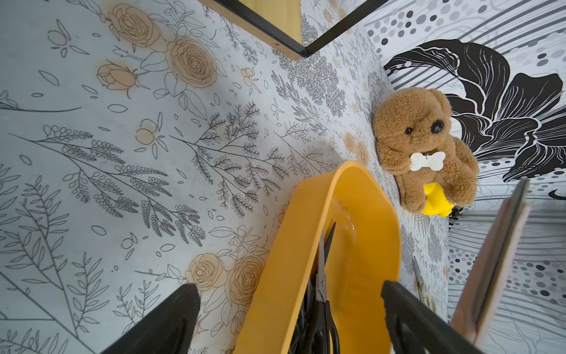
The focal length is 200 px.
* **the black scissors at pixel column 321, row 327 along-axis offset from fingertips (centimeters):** 4.7
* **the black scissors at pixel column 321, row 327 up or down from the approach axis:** down
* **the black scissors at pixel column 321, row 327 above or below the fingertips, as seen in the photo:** below
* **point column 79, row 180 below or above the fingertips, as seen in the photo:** above
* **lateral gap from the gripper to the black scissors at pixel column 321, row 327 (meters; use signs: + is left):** -0.033
